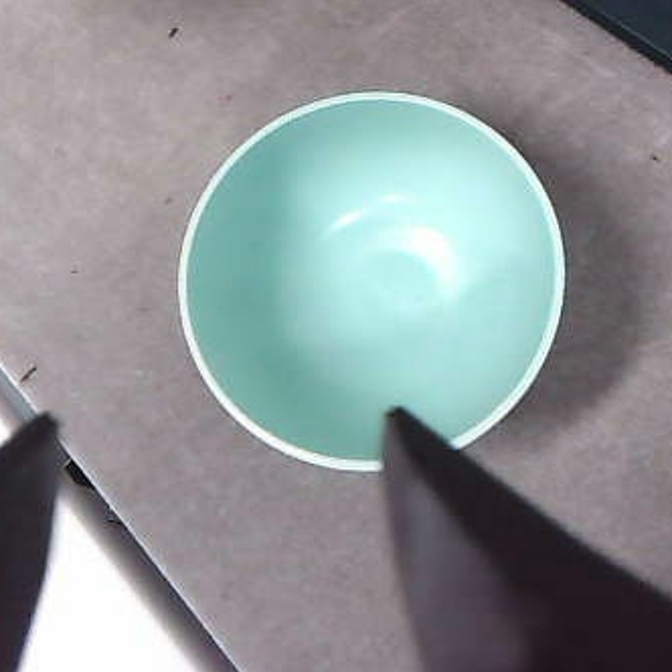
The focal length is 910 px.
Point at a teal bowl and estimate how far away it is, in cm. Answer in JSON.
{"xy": [373, 274], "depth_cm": 32.9}
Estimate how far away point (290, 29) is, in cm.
37.8
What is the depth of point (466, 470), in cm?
10.2
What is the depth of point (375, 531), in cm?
31.3
